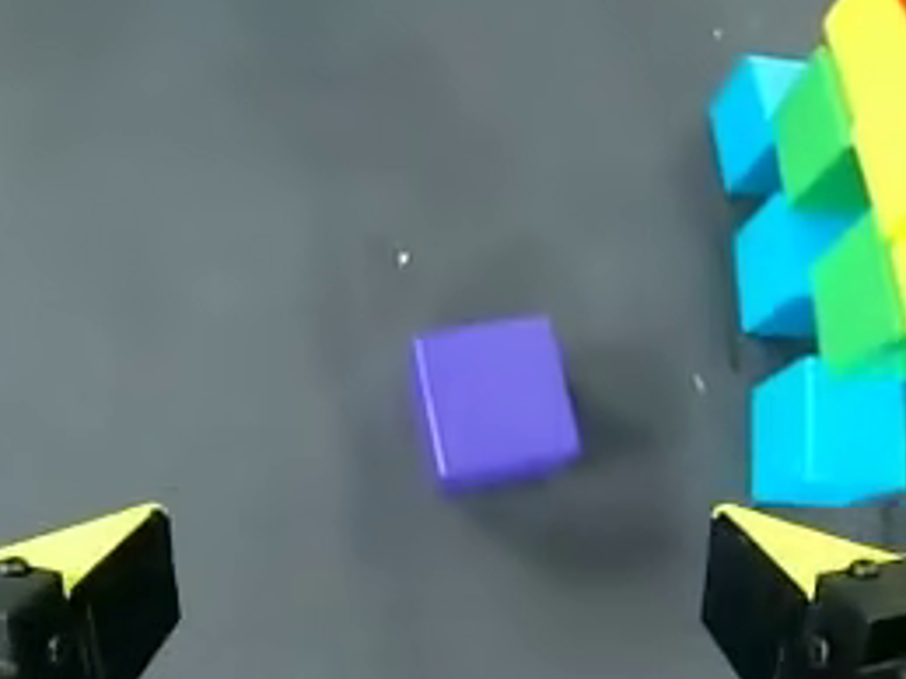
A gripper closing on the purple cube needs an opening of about 30mm.
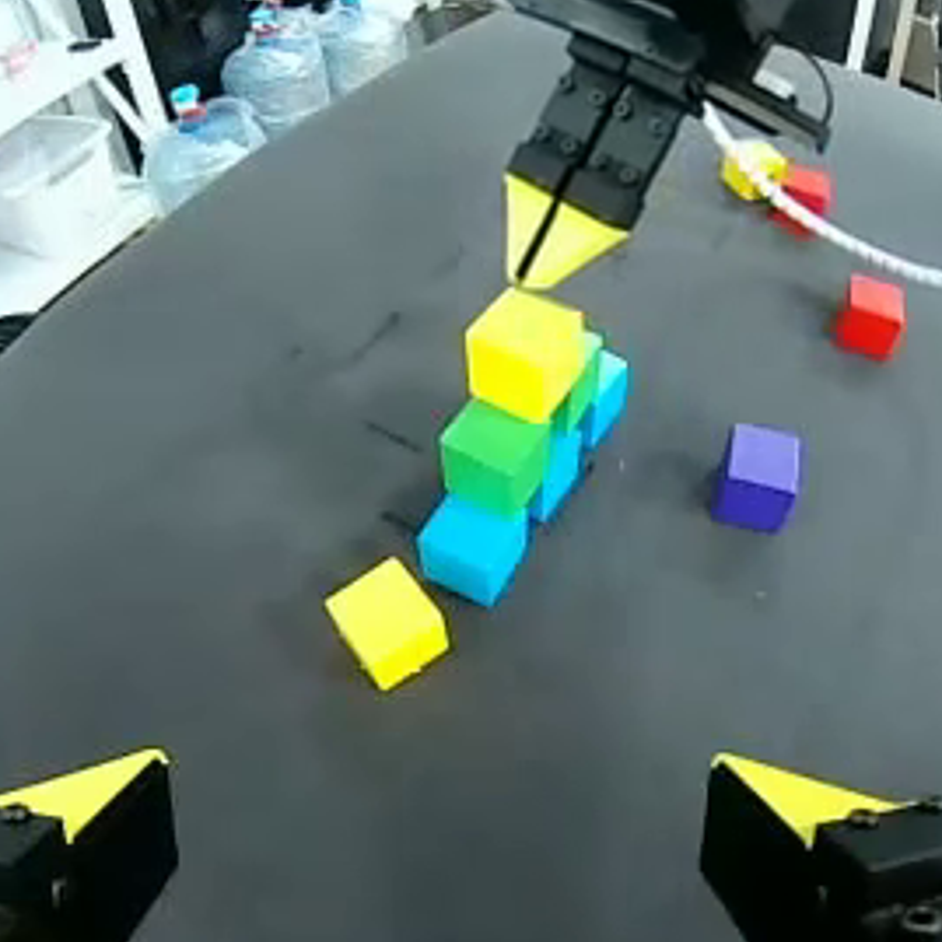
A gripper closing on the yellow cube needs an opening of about 32mm.
